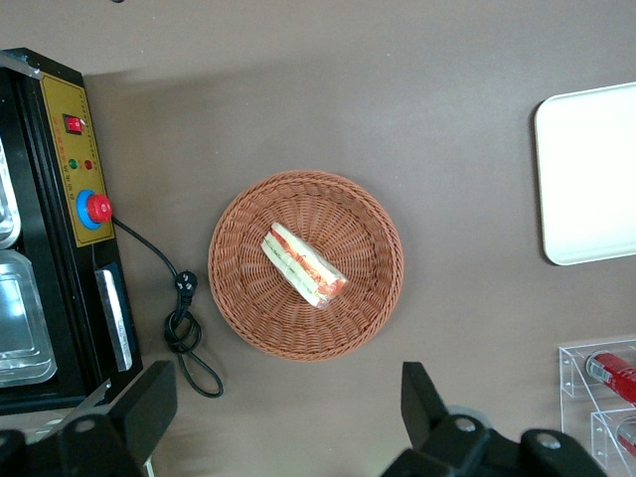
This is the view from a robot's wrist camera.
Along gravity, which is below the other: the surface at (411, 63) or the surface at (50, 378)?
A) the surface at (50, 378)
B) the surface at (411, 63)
B) the surface at (411, 63)
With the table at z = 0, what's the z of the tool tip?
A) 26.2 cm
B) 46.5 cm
B) 46.5 cm
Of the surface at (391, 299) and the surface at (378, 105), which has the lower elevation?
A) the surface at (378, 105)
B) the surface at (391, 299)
A) the surface at (378, 105)
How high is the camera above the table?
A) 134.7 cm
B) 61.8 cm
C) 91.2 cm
B) 61.8 cm
